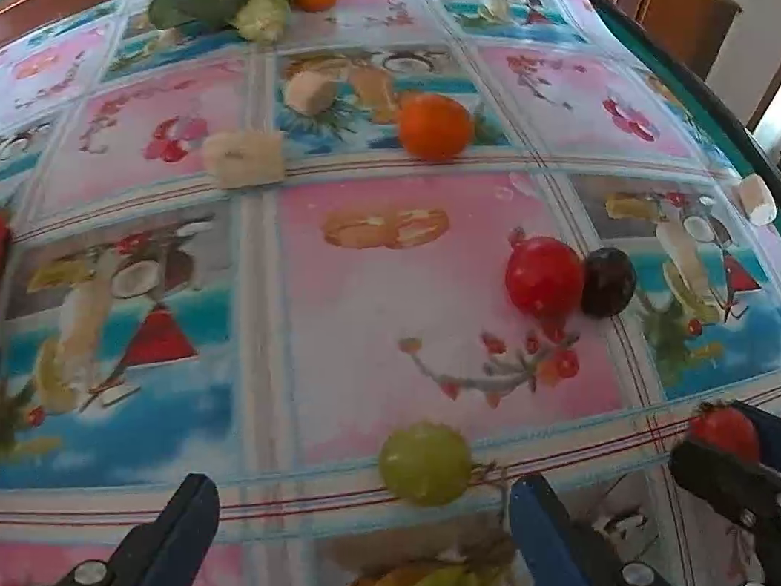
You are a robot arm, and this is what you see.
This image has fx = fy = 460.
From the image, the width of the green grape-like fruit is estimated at twenty-seven millimetres.
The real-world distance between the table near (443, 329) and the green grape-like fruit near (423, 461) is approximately fifty-seven millimetres.
